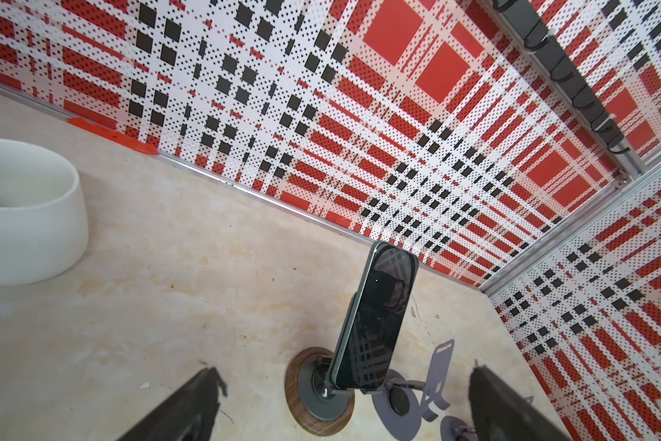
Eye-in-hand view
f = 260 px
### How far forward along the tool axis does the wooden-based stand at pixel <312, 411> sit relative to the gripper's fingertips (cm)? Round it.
11

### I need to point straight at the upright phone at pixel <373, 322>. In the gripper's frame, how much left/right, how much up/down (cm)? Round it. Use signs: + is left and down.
[-3, 11]

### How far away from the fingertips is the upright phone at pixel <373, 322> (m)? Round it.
0.19

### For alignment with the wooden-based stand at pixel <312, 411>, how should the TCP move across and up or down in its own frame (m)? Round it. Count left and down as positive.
[0.03, 0.21]

